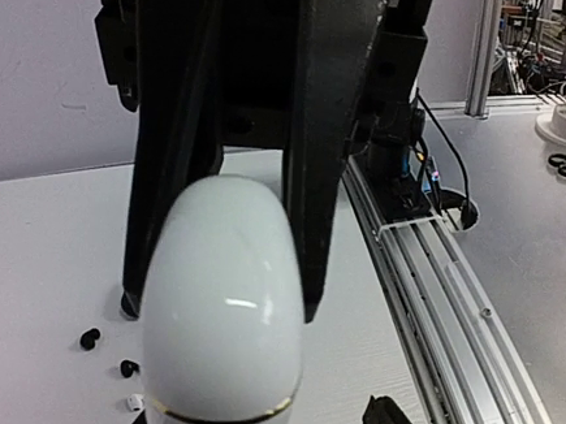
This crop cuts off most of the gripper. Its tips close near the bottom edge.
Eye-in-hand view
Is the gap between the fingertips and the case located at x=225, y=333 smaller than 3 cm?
no

